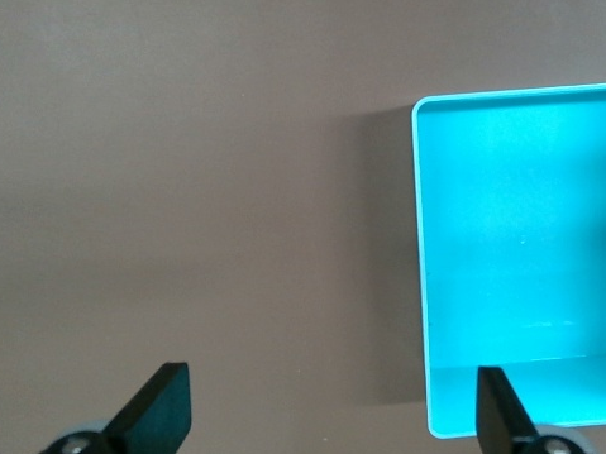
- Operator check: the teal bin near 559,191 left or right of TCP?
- Right.
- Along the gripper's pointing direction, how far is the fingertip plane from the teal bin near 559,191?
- ~352mm.
